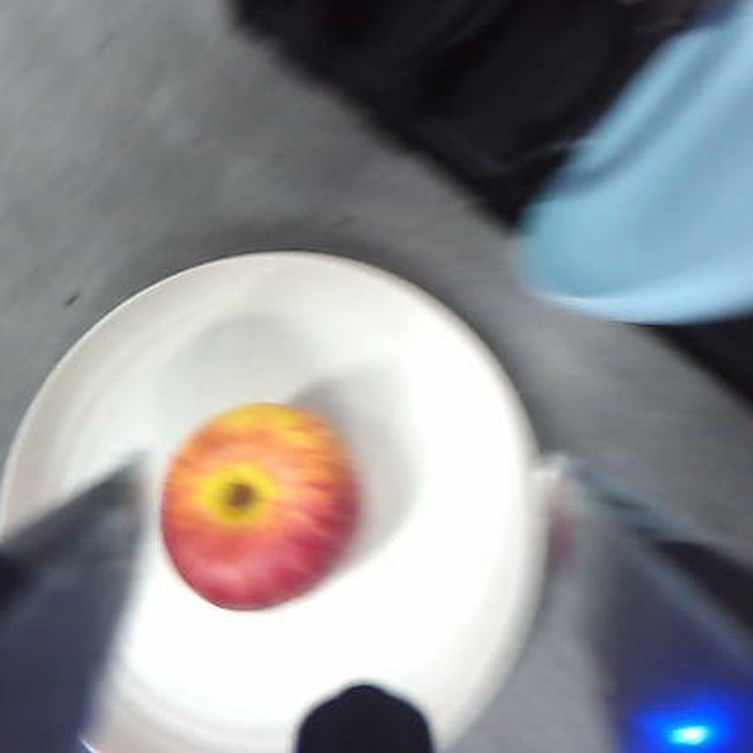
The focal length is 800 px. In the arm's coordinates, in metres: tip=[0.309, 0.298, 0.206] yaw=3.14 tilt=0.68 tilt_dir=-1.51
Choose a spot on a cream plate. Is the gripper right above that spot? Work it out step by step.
Cream plate: pixel (427, 605)
Spot straight below the gripper: (372, 538)
Offset right in the picture ~ 0.021 m
Offset up in the picture ~ -0.025 m
Picture right, in the arm's axes = (cos(yaw), sin(yaw)) = (cos(3.14), sin(3.14)) = (-1.000, 0.002)
Picture up, in the arm's axes = (-sin(yaw), cos(yaw)) = (-0.002, -1.000)
Move = offset right * picture right + offset up * picture up = 0.021 * (-1.000, 0.002) + (-0.025) * (-0.002, -1.000) = (-0.021, 0.025) m
New position = tip + move = (0.309, 0.298) + (-0.021, 0.025) = (0.288, 0.323) m
Distance to move = sqrt((-0.021)**2 + 0.025**2) = 0.033 m
Lined up (within 0.02 m)? 0.033 >= 0.02, so no
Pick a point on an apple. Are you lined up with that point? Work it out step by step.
Apple: pixel (259, 495)
Spot straight below the gripper: (372, 538)
Offset right in the picture ~ -0.035 m
Offset up in the picture ~ 0.010 m
Picture right, in the arm's axes = (cos(yaw), sin(yaw)) = (cos(3.14), sin(3.14)) = (-1.000, 0.002)
Picture up, in the arm's axes = (-sin(yaw), cos(yaw)) = (-0.002, -1.000)
Move = offset right * picture right + offset up * picture up = -0.035 * (-1.000, 0.002) + 0.010 * (-0.002, -1.000) = (0.035, -0.010) m
New position = tip + move = (0.309, 0.298) + (0.035, -0.010) = (0.344, 0.288) m
Distance to move = sqrt(0.035**2 + (-0.010)**2) = 0.036 m
Lined up (within 0.02 m)? 0.036 >= 0.02, so no
